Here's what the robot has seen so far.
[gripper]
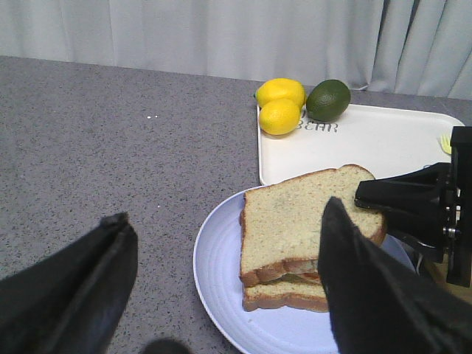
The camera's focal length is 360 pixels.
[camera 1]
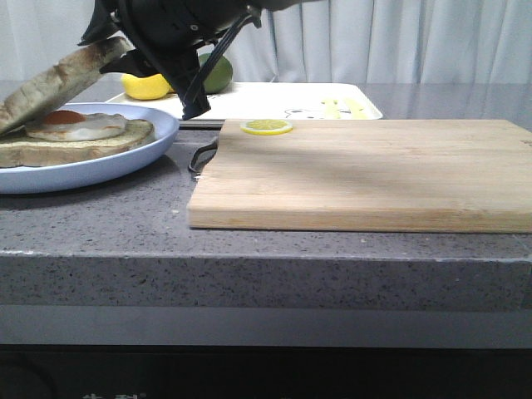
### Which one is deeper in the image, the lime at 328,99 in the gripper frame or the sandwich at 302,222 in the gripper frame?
The lime.

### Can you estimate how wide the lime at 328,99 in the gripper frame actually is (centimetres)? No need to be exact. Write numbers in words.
Seven centimetres.

